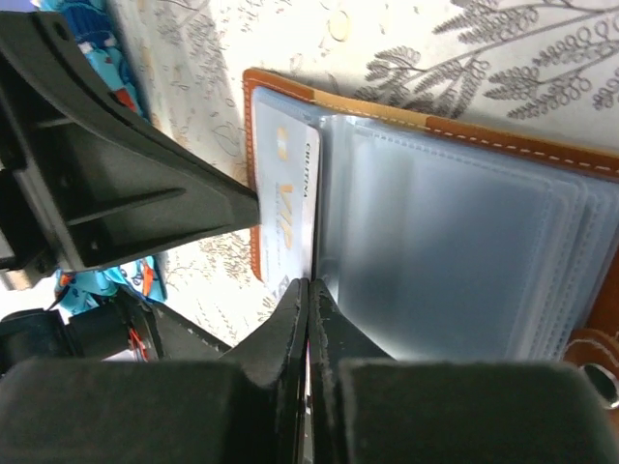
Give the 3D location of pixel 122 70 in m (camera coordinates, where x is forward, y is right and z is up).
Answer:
(0.274, -0.123, 0.106)

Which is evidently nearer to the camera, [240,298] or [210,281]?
[240,298]

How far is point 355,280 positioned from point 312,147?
0.158 feet

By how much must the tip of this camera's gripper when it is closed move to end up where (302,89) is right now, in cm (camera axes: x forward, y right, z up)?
(0.1, -0.3, 7.1)

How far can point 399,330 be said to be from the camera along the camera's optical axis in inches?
5.44

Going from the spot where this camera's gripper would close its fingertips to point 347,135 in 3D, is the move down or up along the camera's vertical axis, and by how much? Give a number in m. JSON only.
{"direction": "up", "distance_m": 0.050}

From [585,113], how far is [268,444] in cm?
9.1

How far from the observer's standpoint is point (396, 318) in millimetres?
138

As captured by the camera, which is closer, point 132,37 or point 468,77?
point 468,77

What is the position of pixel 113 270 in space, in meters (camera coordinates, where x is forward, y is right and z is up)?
(0.406, -0.191, -0.037)

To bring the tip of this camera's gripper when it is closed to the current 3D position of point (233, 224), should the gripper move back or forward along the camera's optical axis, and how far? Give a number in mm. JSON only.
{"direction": "forward", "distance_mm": 41}

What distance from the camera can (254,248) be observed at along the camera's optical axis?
8.09 inches

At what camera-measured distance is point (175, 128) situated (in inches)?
10.12

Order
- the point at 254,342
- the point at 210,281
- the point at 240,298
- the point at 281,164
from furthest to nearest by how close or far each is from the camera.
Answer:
the point at 210,281 → the point at 240,298 → the point at 281,164 → the point at 254,342

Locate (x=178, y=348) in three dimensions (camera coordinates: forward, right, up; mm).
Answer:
(402, -127, -113)

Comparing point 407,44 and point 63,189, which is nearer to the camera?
point 407,44

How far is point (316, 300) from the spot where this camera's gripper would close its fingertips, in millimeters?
31

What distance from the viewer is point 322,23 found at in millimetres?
140

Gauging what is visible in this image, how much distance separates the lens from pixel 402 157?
118mm

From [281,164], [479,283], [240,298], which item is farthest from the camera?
[240,298]

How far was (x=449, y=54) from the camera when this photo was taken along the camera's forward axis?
0.109m

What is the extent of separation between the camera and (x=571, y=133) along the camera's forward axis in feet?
0.303

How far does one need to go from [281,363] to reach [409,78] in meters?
0.088

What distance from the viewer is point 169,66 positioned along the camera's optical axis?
9.39 inches

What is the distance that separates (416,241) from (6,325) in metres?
0.464

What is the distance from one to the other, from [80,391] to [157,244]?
164mm

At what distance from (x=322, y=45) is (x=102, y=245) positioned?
126mm
